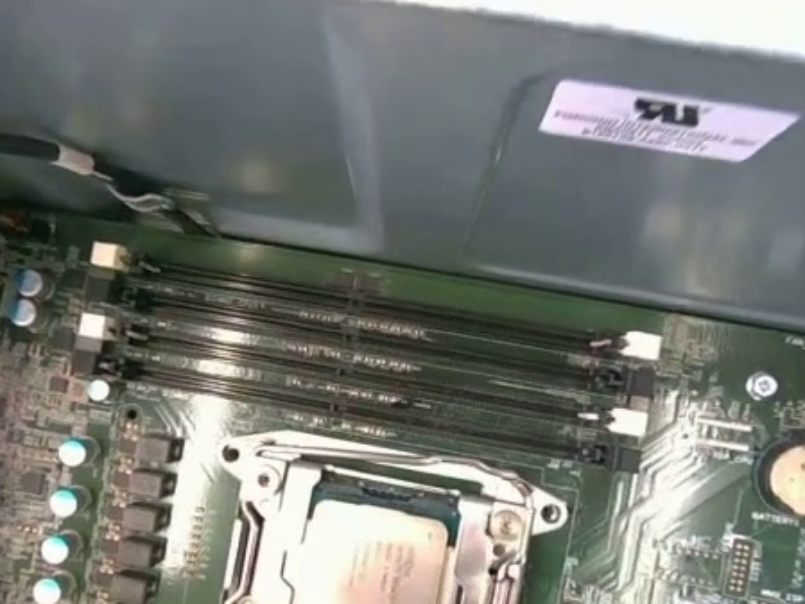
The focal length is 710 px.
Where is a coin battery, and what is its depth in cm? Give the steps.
Location: (800, 475)
Endpoints: (802, 440), (802, 517)
Apparent size = 517 - 440 = 77 px
True size: about 2.1 cm
Distance = focal length * true size / apparent size = 710 * 2.1 / 77 = 19.4 cm
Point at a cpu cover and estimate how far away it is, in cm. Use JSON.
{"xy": [253, 540], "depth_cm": 20.4}
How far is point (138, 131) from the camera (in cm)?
14.8
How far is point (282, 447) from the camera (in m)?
0.205
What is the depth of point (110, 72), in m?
0.119
